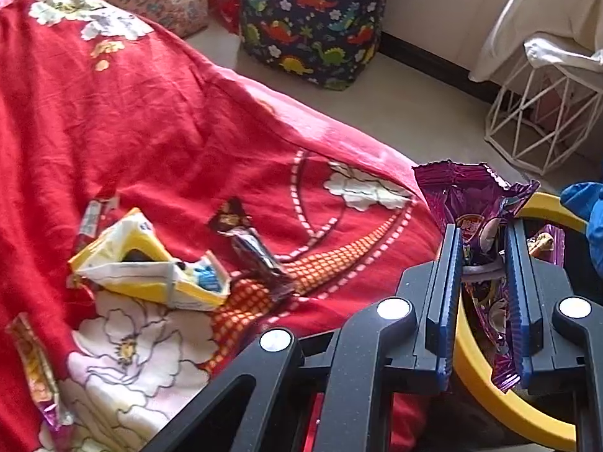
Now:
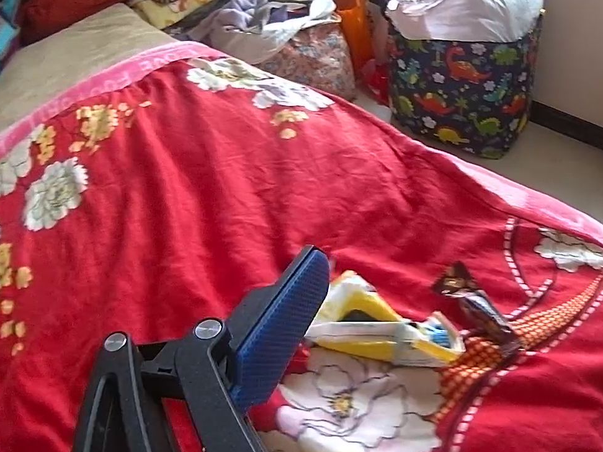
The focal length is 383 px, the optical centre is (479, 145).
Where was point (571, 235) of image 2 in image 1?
[364, 170]
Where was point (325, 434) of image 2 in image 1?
[109, 382]
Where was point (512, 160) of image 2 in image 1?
[355, 93]
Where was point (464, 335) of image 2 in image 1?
[235, 276]
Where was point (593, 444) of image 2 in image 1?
hidden
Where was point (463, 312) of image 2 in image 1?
[235, 251]
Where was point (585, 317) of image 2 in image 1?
[370, 261]
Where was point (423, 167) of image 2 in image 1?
[217, 96]
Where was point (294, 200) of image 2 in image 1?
[95, 135]
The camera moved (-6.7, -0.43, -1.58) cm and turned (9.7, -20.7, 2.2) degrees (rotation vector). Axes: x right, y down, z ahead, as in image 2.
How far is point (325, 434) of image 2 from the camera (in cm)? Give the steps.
Same point in image 1: (109, 382)
Lens distortion: too large to triangulate
Depth ≈ 15.1 cm
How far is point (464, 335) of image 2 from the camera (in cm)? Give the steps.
Same point in image 1: (235, 276)
Lens distortion: too large to triangulate
Depth ≈ 24.4 cm
